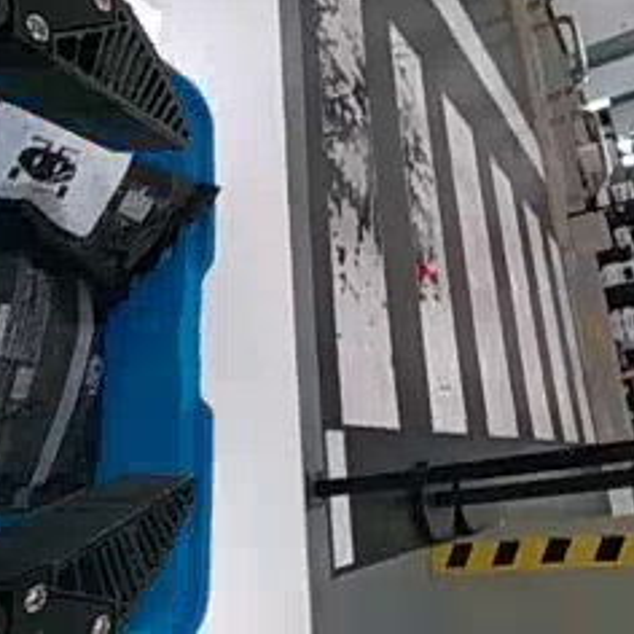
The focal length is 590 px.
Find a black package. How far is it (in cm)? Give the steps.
Position in the image: (12, 441)
Endpoints: (0, 506), (45, 268)
Size in the image = √((45 - 0)² + (506 - 268)²) = 242 px
Physical size ≈ 11.3 cm
Depth = focal length · physical size / size in the image = 590 · 11.3 / 242 = 27.5 cm
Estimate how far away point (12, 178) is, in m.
0.274
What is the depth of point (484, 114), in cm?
470.2
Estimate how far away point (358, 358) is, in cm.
210.8
